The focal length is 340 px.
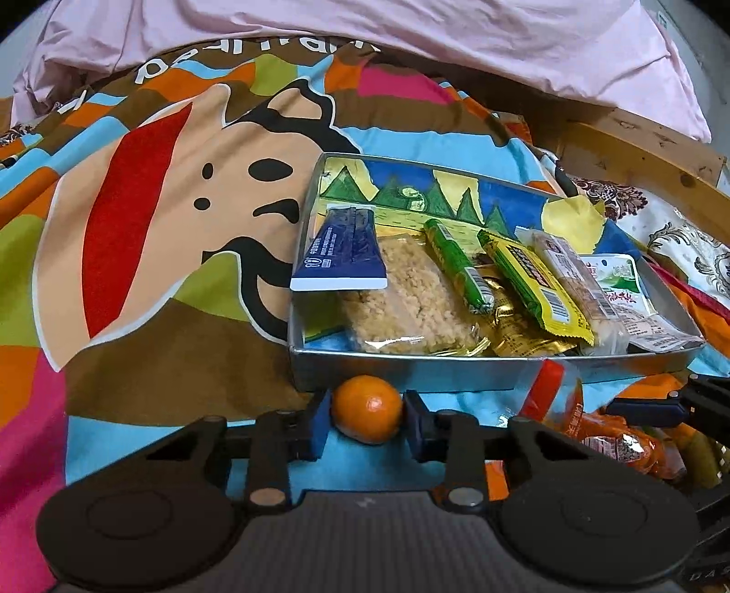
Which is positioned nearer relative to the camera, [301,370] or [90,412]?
[90,412]

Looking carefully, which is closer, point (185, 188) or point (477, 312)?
point (477, 312)

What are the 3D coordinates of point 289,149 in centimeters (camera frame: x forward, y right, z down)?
(30.8, -8.0, -17.0)

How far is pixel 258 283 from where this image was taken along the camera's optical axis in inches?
8.16

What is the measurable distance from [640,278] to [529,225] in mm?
144

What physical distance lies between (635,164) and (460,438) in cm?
64.4

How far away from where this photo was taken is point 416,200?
12.69 inches

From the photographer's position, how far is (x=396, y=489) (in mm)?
132

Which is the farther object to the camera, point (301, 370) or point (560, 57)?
point (560, 57)

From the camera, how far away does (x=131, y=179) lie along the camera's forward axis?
189 millimetres

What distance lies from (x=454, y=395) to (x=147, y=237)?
221 mm

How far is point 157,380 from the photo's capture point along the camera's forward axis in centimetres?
12.8

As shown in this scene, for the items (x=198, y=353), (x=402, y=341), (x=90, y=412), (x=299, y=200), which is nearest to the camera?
(x=90, y=412)

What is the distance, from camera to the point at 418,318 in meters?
0.189

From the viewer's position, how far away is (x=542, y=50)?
1.351 feet

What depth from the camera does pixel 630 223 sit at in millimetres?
369

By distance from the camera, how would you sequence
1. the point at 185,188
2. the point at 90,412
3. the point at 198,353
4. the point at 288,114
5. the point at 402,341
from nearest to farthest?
the point at 90,412 → the point at 198,353 → the point at 402,341 → the point at 185,188 → the point at 288,114

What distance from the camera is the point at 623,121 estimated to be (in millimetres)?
436

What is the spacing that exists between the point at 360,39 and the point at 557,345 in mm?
522

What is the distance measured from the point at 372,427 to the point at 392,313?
70 mm

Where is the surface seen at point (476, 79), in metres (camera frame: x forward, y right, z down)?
(0.570, 0.234, -0.512)

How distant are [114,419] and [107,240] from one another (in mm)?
129

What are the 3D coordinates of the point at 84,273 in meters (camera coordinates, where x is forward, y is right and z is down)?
(0.150, -0.171, -0.026)
